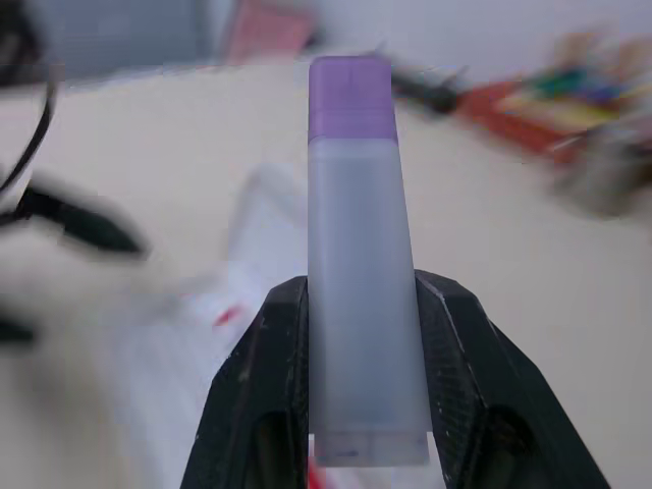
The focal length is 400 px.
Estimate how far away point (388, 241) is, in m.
0.09
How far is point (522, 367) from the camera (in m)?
0.06
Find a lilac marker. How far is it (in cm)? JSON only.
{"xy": [370, 417], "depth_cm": 7.8}
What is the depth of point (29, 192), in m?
0.21
